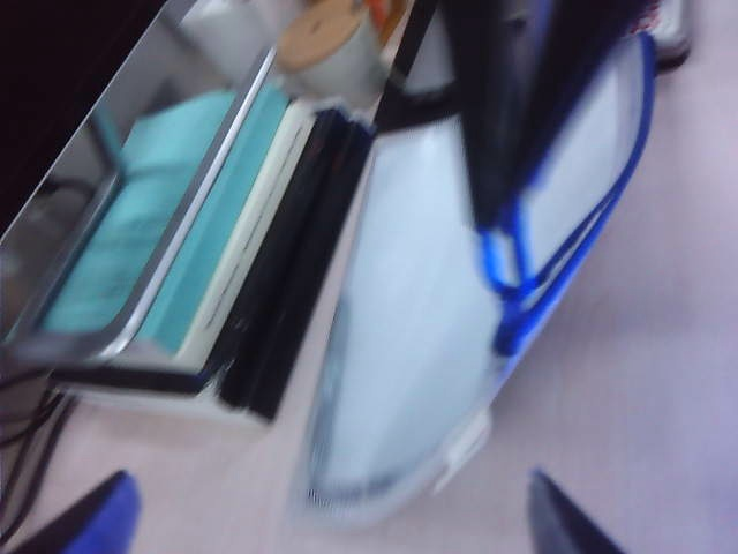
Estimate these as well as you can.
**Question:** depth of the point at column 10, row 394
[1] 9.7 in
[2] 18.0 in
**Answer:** [2]

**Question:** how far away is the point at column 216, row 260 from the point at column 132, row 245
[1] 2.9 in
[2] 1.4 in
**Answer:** [1]

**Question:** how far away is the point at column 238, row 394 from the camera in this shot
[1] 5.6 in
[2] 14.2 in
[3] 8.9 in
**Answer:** [2]

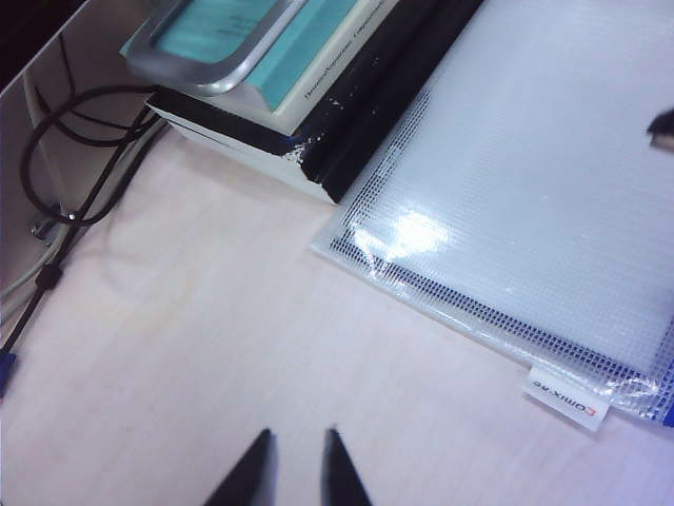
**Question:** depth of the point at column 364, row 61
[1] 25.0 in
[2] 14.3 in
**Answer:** [2]

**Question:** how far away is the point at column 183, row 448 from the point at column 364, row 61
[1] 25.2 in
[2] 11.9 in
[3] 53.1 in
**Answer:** [2]

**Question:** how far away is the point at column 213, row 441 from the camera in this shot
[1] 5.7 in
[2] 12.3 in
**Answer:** [2]

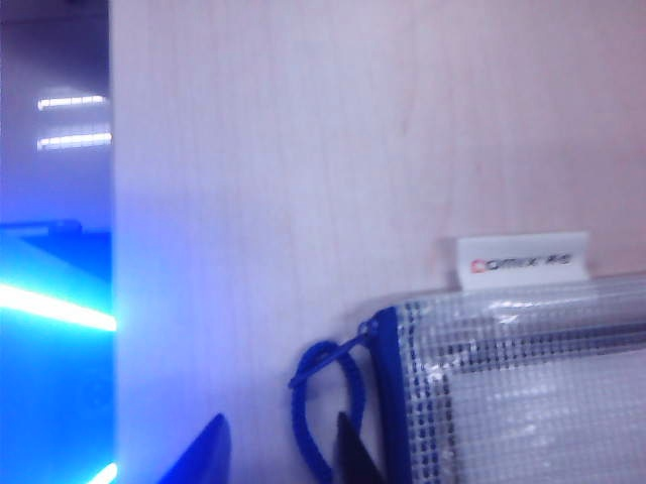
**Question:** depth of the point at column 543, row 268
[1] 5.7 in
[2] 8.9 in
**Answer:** [1]

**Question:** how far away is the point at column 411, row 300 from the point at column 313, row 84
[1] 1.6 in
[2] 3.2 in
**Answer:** [2]

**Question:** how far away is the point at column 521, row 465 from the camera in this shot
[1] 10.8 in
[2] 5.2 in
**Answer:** [2]

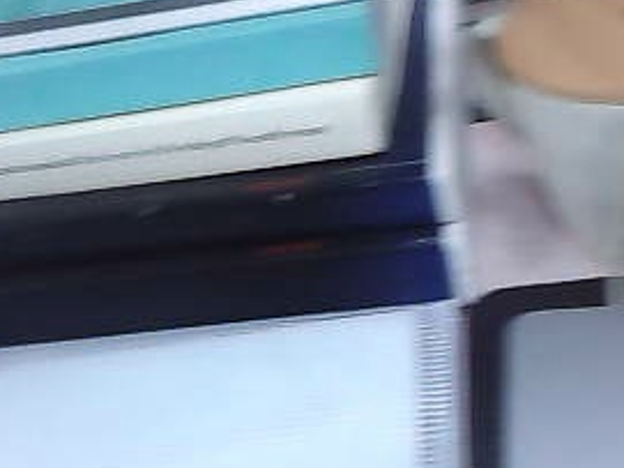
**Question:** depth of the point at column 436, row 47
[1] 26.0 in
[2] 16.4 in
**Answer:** [2]

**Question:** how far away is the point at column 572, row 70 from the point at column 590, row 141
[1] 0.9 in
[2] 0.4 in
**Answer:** [1]

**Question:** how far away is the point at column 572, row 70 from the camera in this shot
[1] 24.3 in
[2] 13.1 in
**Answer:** [2]

